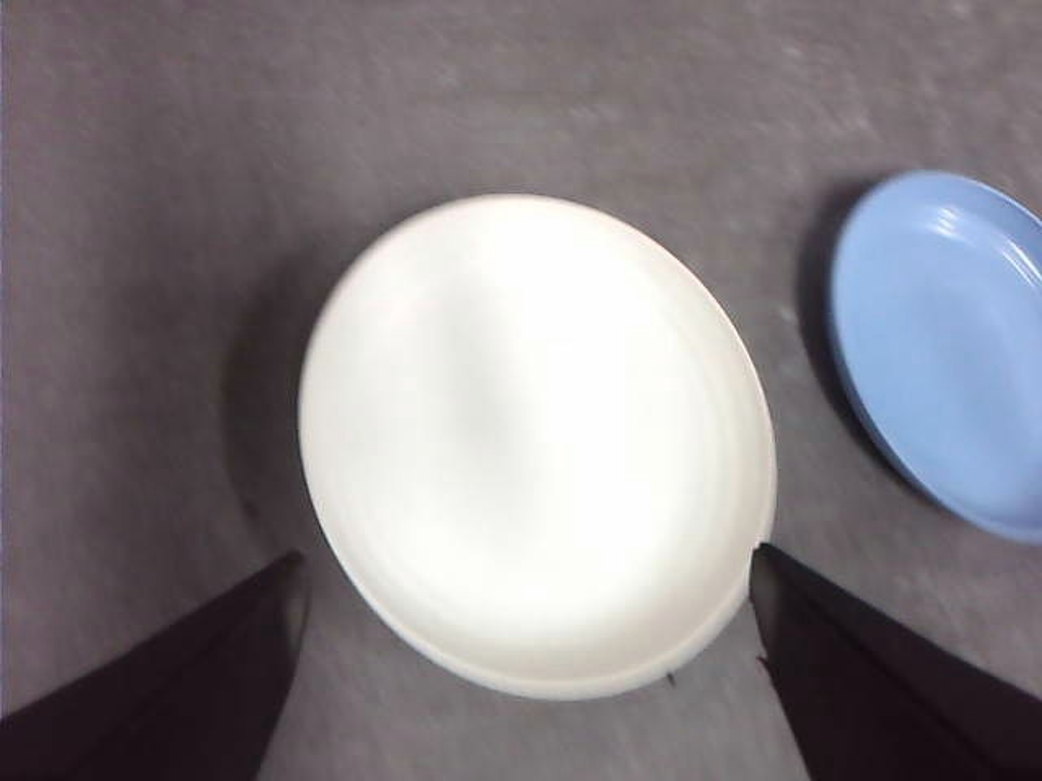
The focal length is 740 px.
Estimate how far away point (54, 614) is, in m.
0.25
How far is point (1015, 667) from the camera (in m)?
0.37
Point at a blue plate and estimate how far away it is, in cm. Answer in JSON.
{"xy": [953, 349], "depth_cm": 41.1}
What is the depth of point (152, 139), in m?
0.31
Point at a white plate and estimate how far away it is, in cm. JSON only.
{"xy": [538, 441], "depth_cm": 32.3}
